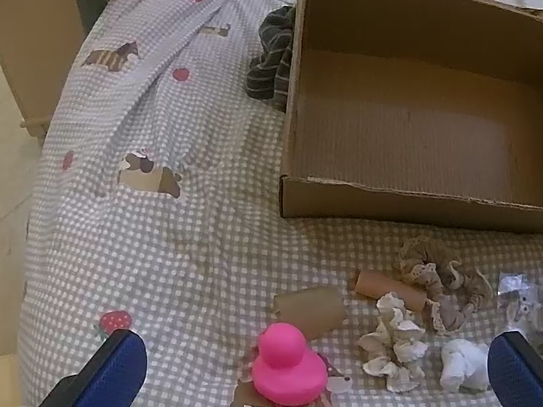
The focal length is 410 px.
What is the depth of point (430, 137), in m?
0.372
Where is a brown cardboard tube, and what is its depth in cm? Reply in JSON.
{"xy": [371, 283], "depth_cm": 28.2}
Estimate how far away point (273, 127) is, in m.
0.384
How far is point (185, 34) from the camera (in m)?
0.480
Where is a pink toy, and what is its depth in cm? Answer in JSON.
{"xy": [289, 374], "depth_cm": 22.8}
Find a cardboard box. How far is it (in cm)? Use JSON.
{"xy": [434, 106], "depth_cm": 38.3}
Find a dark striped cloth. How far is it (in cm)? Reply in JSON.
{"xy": [267, 73], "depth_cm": 40.6}
